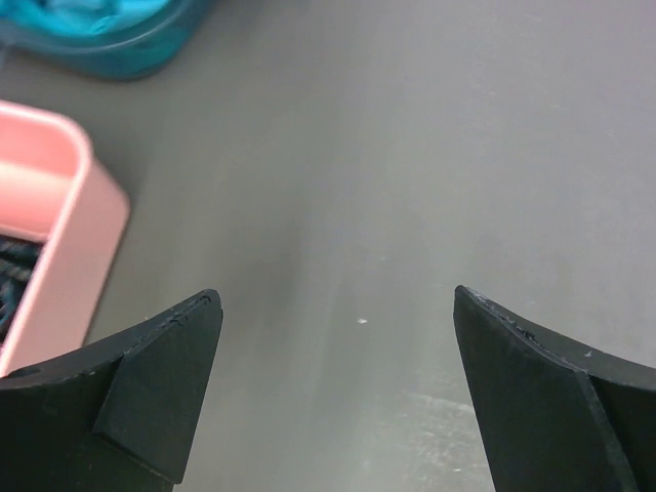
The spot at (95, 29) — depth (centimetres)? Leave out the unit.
24.7
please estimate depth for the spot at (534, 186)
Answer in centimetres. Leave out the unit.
32.9
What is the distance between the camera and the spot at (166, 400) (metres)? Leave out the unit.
0.103
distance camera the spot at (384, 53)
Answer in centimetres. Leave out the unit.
34.6
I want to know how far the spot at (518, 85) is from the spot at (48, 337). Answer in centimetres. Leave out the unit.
39.8
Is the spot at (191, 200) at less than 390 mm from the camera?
yes
